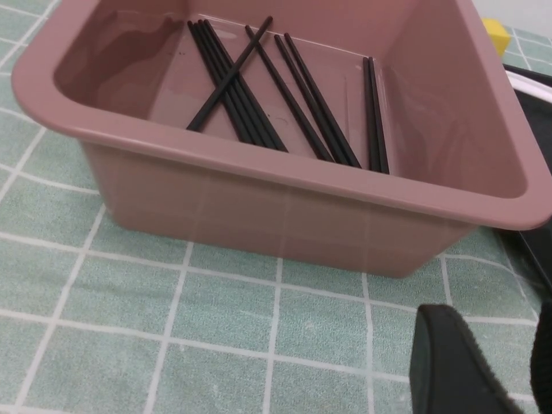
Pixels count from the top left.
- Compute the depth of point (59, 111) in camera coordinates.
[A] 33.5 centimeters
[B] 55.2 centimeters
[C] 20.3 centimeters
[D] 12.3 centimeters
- C
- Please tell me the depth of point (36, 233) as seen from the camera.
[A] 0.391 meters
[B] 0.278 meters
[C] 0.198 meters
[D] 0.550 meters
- B
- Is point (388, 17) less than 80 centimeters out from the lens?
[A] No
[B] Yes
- B
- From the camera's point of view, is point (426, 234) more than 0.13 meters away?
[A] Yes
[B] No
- A
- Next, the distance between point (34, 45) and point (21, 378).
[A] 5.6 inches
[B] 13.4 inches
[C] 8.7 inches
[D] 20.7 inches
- A
